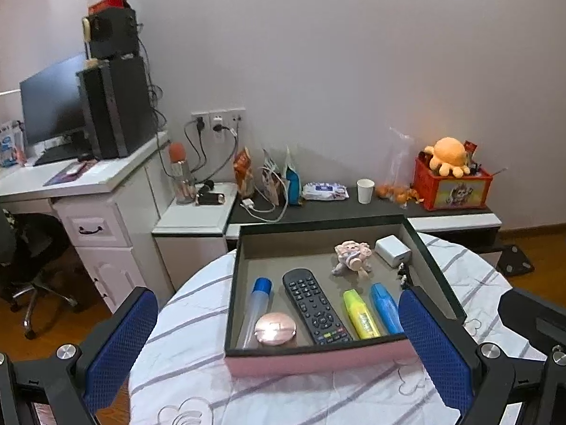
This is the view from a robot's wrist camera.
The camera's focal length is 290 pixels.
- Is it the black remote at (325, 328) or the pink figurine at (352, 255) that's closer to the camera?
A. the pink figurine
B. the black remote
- B
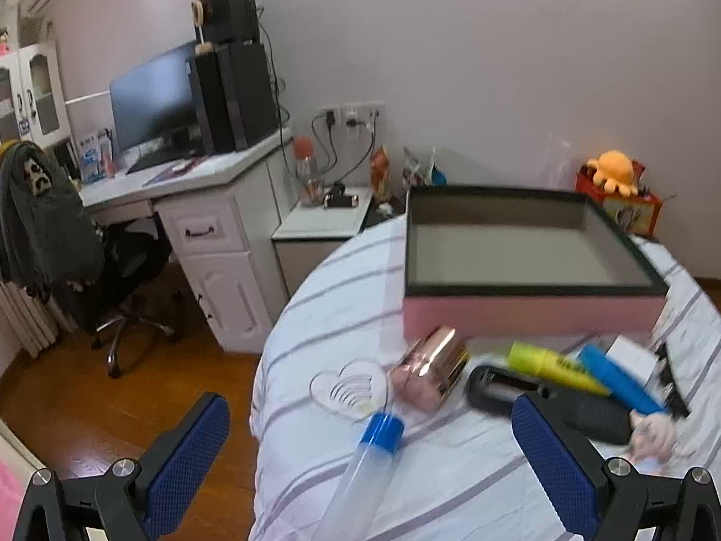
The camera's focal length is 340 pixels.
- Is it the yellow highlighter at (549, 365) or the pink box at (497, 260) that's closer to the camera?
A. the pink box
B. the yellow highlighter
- B
